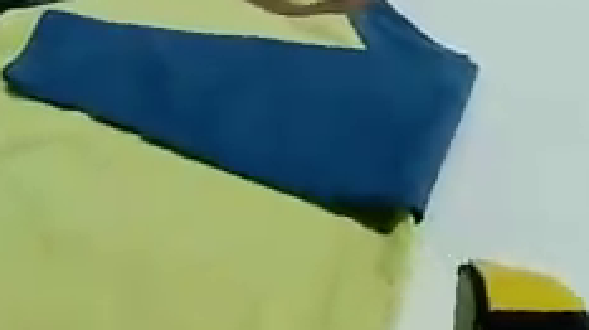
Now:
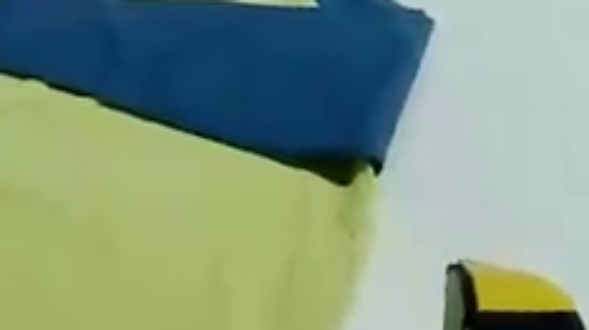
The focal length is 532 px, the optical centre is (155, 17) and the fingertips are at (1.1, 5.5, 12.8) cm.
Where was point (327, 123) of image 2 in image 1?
[370, 169]
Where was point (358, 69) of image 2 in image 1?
[403, 114]
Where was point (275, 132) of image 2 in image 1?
[318, 176]
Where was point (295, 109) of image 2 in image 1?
[339, 154]
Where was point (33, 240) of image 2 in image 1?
[71, 274]
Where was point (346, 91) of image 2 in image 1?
[390, 137]
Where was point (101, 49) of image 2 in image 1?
[146, 82]
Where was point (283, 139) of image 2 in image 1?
[325, 184]
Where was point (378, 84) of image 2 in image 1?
[422, 130]
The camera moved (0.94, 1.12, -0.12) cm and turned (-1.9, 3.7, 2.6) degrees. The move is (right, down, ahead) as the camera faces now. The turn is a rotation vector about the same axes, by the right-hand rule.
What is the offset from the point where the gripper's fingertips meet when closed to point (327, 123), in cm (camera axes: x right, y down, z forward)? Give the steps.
In image 1: (370, 169)
Lens distortion: too large to triangulate
Depth by eye ≈ 28.8 cm
Right of the camera ≈ 9.8 cm
Down from the camera ≈ 6.1 cm
Offset = (right, down, depth) − fingertips = (9.8, 6.1, 28.8) − (1.1, 5.5, 12.8) = (8.7, 0.6, 16.0) cm
Is that point where the fingertips would close? no
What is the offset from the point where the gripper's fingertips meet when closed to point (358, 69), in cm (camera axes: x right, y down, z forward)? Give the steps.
In image 1: (403, 114)
Lens distortion: too large to triangulate
Depth by eye ≈ 32.2 cm
Right of the camera ≈ 13.0 cm
Down from the camera ≈ 3.3 cm
Offset = (right, down, depth) − fingertips = (13.0, 3.3, 32.2) − (1.1, 5.5, 12.8) = (11.9, -2.2, 19.4) cm
Is that point where the fingertips would close? no
